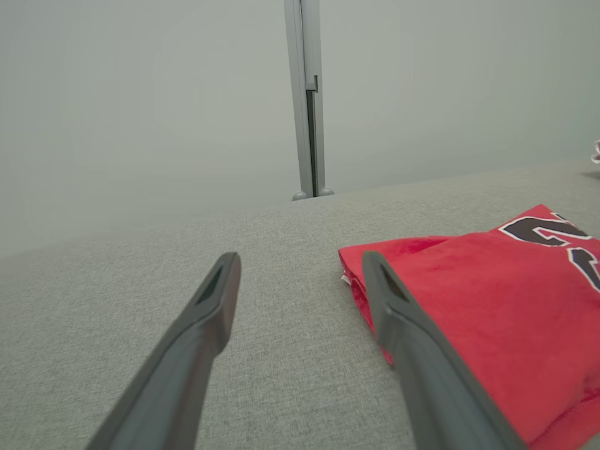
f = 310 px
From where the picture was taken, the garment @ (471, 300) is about 7 inches away.
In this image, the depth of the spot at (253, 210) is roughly 17 inches.
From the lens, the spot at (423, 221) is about 13 inches away.
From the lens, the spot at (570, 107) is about 31 inches away.
